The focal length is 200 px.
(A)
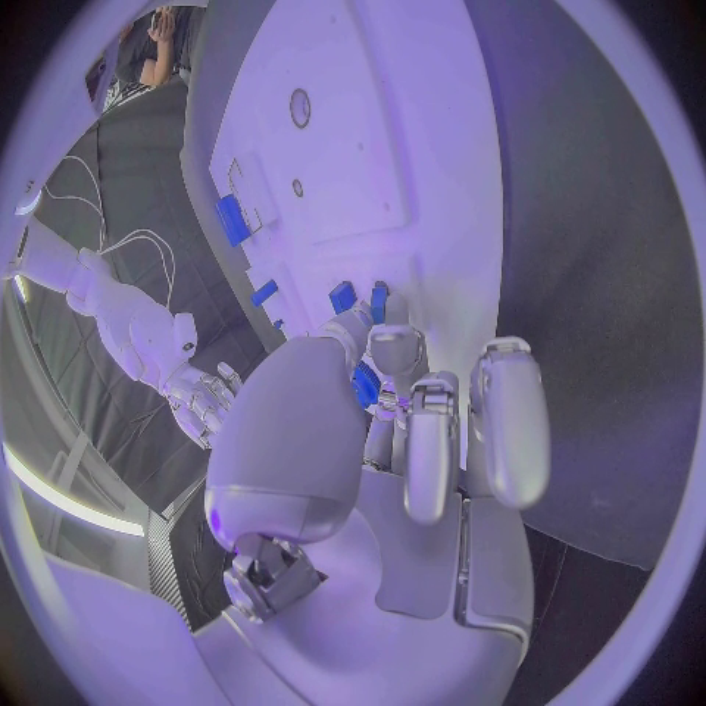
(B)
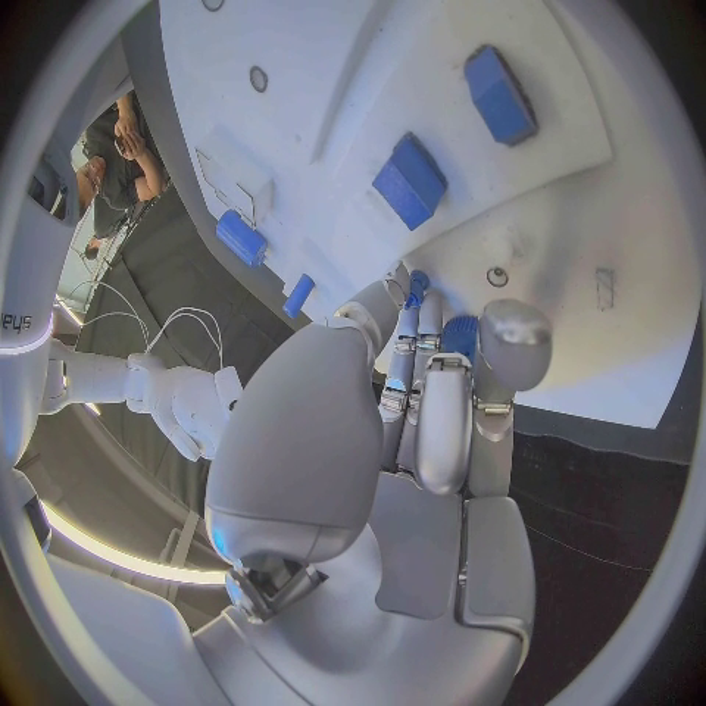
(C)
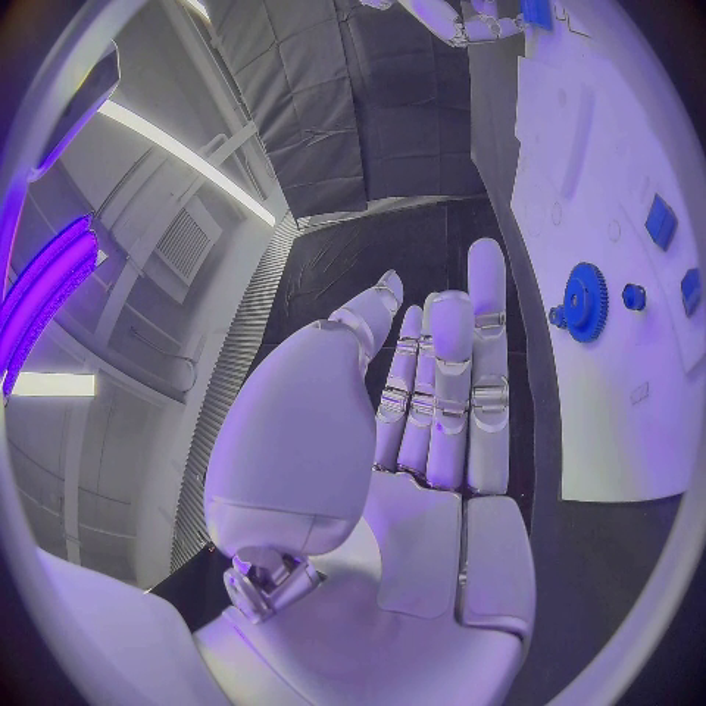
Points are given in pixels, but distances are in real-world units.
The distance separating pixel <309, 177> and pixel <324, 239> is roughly 34.9 centimeters.
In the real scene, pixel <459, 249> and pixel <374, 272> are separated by 42.2 centimeters, point to point.
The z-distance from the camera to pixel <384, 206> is 113.6 centimeters.
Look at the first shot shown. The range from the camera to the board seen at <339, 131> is 9.4 centimeters.
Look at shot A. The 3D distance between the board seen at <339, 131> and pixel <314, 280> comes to 12.5 centimeters.
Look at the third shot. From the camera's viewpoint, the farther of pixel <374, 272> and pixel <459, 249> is pixel <374, 272>.
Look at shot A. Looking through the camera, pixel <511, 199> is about 6.7 centimeters away.
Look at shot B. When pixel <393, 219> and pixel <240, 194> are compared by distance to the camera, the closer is pixel <393, 219>.
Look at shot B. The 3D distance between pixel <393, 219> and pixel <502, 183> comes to 5.5 centimeters.
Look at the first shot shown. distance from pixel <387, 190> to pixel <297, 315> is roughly 20.3 centimeters
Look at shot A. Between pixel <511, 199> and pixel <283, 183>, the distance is 17.6 centimeters.
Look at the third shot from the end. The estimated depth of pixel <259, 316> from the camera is 55.7 centimeters.
